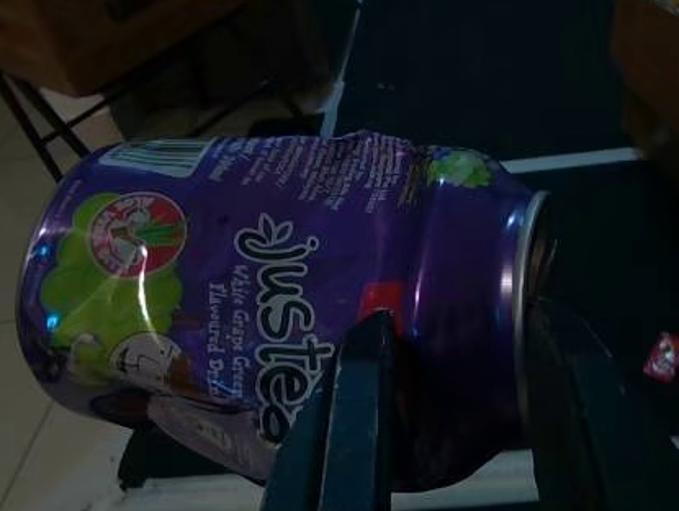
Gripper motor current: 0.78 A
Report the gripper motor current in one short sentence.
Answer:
The gripper motor current is 0.78 A.
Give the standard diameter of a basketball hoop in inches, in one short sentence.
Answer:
A standard basketball hoop is 18 inches in diameter.
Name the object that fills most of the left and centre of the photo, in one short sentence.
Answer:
It is a dented drink can lying on its side.
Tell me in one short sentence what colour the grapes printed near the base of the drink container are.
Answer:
The printed grapes are green.
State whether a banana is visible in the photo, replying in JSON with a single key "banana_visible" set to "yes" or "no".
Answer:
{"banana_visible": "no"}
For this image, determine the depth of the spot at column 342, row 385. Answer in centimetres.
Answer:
8.2cm
